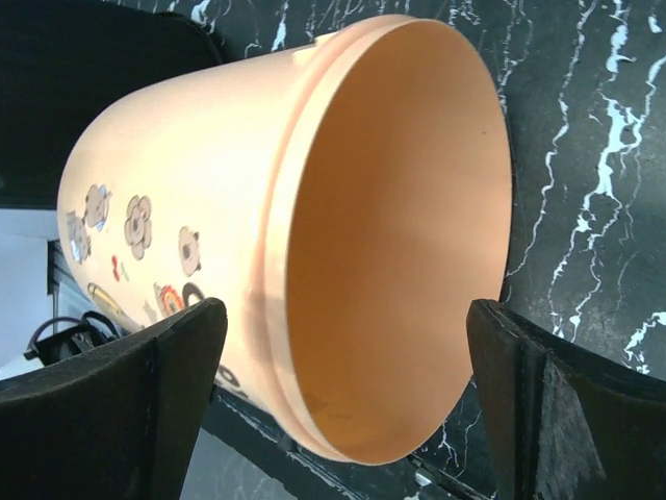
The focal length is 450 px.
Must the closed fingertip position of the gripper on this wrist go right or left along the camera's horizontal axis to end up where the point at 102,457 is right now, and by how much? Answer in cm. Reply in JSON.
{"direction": "left", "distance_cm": 4.5}

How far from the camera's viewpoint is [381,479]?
43.8 cm

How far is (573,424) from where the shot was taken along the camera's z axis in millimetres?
72

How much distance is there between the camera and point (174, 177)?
0.688ft

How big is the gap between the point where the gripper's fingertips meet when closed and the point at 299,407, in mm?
56

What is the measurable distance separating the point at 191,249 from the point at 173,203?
0.03 metres

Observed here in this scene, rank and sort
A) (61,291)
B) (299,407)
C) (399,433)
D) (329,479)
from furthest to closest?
(61,291)
(329,479)
(399,433)
(299,407)

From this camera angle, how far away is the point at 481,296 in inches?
12.80

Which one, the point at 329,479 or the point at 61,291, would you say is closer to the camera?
the point at 329,479

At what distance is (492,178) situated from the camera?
308mm

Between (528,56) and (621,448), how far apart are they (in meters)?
0.32

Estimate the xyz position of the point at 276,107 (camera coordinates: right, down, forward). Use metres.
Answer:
(-0.022, -0.055, 0.178)

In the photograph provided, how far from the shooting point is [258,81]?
198 mm

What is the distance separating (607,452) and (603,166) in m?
0.29

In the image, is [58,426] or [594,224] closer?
[58,426]

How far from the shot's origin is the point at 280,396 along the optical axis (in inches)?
7.08

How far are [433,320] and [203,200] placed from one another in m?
0.18

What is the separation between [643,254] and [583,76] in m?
0.13

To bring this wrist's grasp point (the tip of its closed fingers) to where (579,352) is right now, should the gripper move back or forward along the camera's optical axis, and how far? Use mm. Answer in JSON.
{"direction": "back", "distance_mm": 57}

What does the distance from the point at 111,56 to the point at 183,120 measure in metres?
0.26

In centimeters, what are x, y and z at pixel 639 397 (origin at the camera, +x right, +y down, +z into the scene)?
(4.5, 2.2, 6.2)

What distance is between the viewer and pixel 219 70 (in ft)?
0.80

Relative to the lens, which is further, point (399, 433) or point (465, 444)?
point (465, 444)

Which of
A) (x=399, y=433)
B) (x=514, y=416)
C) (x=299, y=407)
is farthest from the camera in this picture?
(x=399, y=433)

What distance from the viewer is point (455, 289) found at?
31.8cm

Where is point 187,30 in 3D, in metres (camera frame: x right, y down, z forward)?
(-0.152, -0.231, 0.488)

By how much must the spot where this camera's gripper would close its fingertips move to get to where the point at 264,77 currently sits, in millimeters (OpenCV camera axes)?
(-33, -93, 48)
